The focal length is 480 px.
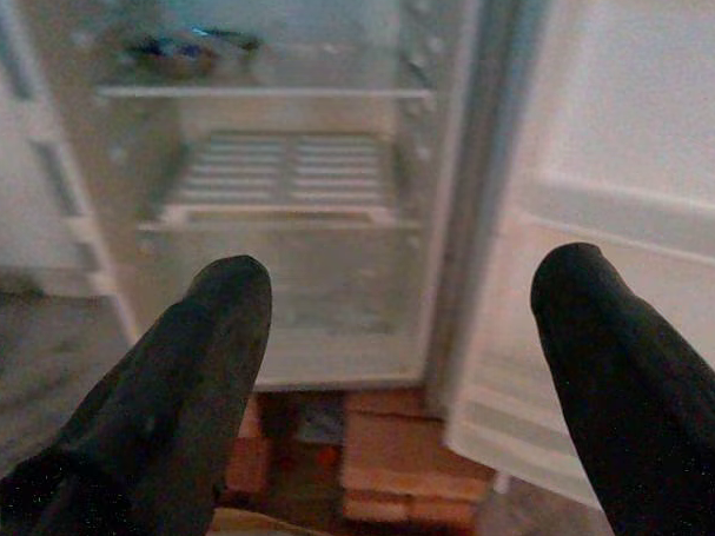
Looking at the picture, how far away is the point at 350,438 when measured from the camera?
2.267 feet

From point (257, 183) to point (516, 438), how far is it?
471mm

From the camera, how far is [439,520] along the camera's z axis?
64.3 centimetres

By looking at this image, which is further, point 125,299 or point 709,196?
point 125,299

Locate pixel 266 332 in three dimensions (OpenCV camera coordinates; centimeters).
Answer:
(-2.0, 1.4, 10.3)

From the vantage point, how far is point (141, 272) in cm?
57.8

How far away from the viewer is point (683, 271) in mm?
372

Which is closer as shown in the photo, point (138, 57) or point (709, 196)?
point (709, 196)

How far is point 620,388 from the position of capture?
0.070 m

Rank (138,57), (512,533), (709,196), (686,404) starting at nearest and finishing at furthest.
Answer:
(686,404) → (709,196) → (138,57) → (512,533)

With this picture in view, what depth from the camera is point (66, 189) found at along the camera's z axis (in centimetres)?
46.2

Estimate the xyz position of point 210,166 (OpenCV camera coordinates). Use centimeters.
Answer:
(-22.3, -15.4, 72.0)

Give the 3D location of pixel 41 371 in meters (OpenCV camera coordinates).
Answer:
(-0.651, 0.214, 0.984)

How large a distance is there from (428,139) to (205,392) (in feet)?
1.903

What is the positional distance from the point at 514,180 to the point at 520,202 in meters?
0.019

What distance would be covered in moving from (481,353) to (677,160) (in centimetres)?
25.9

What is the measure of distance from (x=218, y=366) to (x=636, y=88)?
36.7 cm

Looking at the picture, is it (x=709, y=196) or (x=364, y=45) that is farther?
(x=364, y=45)

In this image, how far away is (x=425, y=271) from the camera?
62.5 centimetres

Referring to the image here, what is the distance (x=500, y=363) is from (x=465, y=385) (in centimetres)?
4.5

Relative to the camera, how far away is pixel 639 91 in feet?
1.090

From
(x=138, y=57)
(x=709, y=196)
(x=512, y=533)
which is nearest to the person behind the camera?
(x=709, y=196)

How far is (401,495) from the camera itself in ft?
2.088
